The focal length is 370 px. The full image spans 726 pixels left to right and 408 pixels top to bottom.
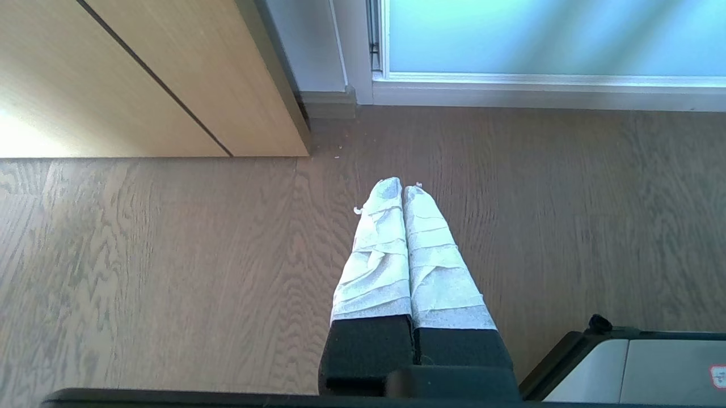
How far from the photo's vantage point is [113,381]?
62.8 centimetres

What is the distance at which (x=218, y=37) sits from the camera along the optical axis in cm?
40.6

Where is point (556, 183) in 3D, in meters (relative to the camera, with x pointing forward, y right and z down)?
(0.700, 0.367, -0.049)

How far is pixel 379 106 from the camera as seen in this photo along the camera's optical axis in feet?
2.506

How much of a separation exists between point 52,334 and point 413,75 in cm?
81.0

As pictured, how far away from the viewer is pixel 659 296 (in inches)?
24.92

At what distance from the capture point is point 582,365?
1.246 feet

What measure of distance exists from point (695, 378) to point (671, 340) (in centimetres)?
4.0

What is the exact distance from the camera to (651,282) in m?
0.640

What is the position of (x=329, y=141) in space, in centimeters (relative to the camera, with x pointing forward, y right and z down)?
(74.5, -6.9, -13.5)

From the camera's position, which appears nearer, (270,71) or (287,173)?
(270,71)

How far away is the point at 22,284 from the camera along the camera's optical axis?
685 mm

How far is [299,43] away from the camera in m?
0.576

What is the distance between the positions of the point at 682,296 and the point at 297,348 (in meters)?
0.668

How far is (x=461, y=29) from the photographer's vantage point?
578 mm

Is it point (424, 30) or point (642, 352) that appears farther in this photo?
point (424, 30)

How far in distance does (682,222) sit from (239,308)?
0.816 metres

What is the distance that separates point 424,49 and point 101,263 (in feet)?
2.320

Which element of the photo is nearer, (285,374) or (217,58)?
(217,58)

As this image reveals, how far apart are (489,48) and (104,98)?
23.62 inches

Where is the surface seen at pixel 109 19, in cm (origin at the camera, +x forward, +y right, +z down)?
(38.5, -26.6, -19.9)
